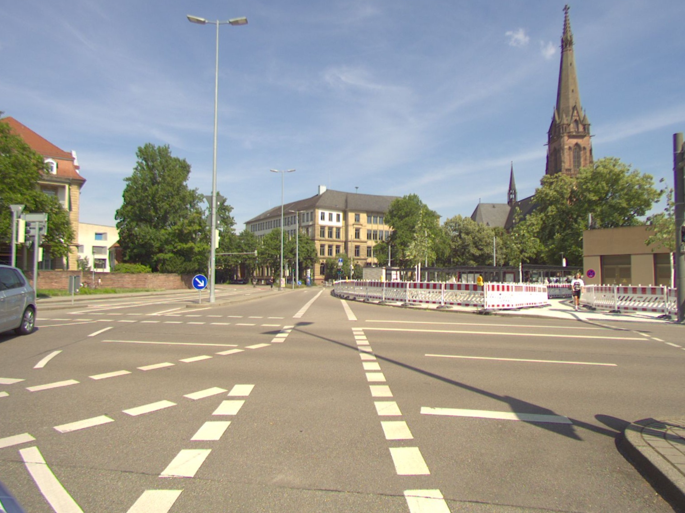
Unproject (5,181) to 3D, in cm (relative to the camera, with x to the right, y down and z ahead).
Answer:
(-3875, -841, 5154)

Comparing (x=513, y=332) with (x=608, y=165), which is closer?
(x=513, y=332)

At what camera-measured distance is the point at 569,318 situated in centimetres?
1556

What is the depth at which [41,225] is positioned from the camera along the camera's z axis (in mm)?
27265

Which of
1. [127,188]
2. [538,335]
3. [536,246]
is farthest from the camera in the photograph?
[127,188]

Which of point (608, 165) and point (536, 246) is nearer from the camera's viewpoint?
point (536, 246)

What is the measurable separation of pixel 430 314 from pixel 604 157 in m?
71.1

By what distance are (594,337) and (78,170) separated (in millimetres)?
74406

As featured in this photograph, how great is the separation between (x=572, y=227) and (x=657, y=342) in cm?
6995

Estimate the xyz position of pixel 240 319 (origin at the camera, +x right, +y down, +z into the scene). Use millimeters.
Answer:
(-3081, 1836, 13560)

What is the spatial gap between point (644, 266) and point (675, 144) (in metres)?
14.6

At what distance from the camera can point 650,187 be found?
227 ft

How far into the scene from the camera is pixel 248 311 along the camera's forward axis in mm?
16402

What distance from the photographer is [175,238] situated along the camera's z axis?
67.5 m

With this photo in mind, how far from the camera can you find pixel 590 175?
231 ft

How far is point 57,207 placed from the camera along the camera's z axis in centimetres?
5284

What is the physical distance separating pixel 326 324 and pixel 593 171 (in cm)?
7296

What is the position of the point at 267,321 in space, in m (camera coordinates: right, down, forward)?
(-2.14, 1.80, 12.82)

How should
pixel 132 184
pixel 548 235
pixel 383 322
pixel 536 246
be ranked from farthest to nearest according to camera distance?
pixel 548 235
pixel 132 184
pixel 536 246
pixel 383 322

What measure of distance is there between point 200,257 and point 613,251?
2185 inches

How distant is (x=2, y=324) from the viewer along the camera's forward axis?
29.5 feet

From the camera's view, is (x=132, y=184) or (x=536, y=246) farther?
(x=132, y=184)

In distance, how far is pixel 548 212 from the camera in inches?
3076
